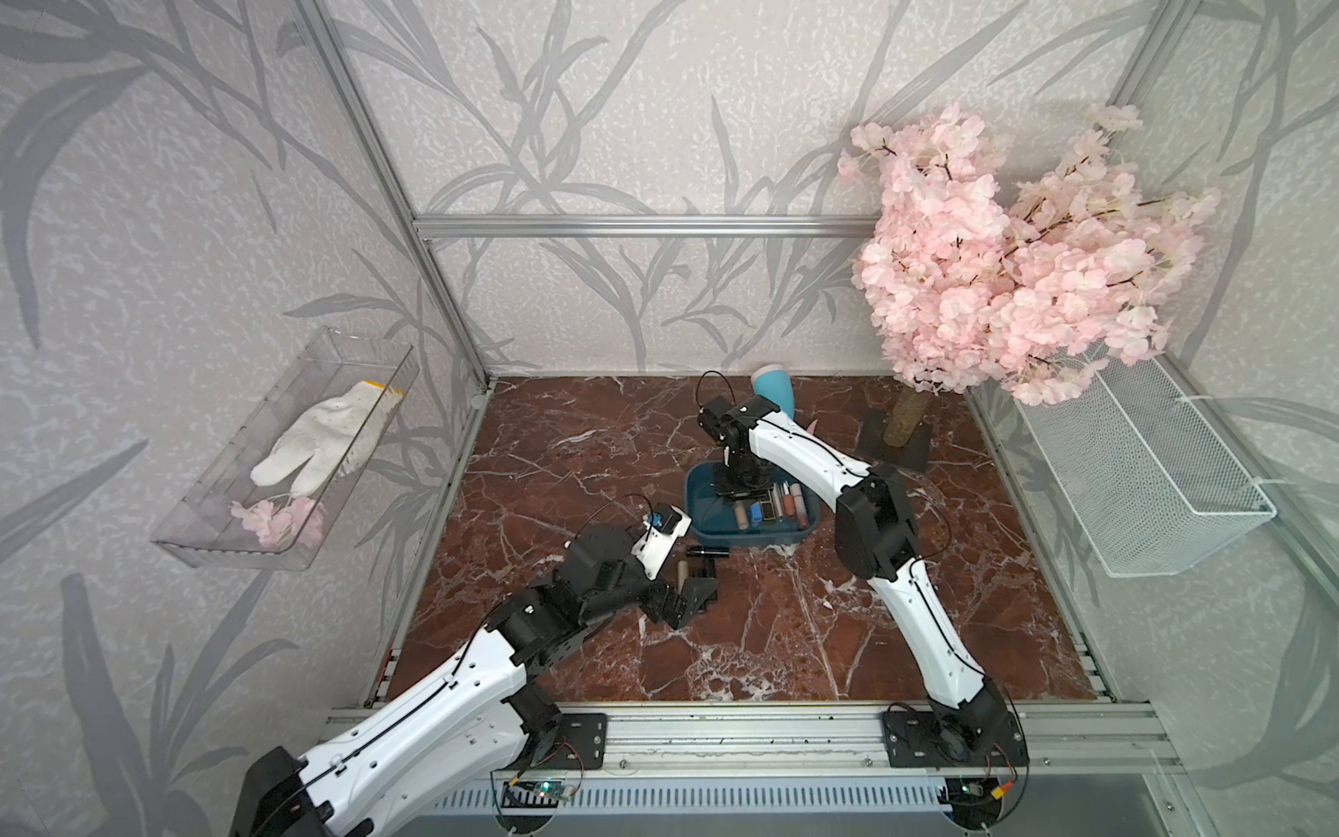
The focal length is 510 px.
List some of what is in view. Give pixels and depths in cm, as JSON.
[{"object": "aluminium front rail", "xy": [770, 743], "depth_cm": 76.2}]
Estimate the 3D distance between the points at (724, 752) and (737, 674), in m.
0.107
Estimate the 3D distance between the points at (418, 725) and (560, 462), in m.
0.651
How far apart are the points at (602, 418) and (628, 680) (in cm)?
54.7
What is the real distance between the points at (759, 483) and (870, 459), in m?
0.315
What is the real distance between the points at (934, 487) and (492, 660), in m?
0.863
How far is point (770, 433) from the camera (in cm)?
72.4
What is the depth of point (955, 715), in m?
0.651
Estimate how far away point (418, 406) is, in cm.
102.1
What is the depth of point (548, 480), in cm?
105.0
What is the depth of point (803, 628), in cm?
86.1
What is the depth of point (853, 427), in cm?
113.9
